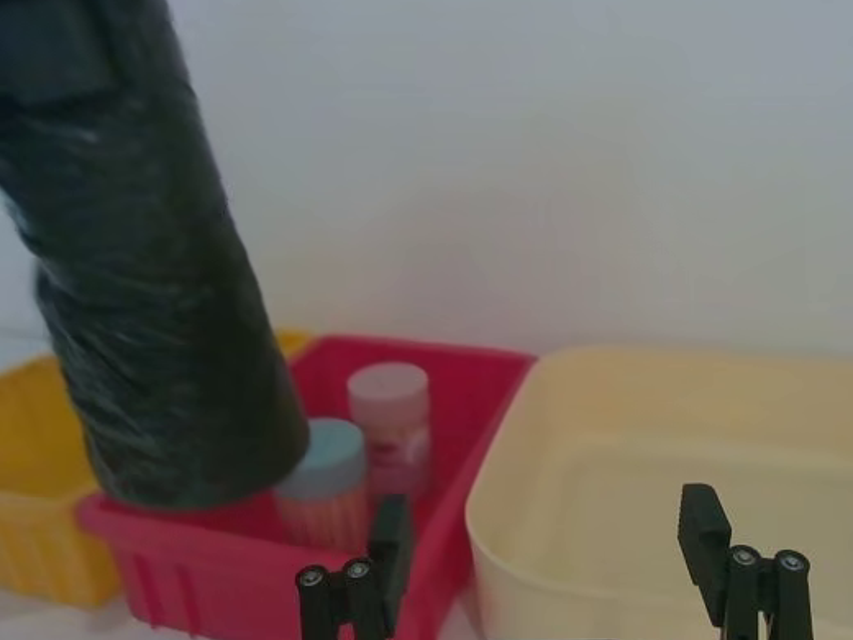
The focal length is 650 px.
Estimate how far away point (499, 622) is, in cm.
27.7
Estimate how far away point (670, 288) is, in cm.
51.3
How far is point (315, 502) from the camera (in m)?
0.322
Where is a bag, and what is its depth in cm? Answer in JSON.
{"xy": [156, 283], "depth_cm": 15.3}
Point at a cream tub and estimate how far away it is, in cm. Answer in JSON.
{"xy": [761, 463], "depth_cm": 46.1}
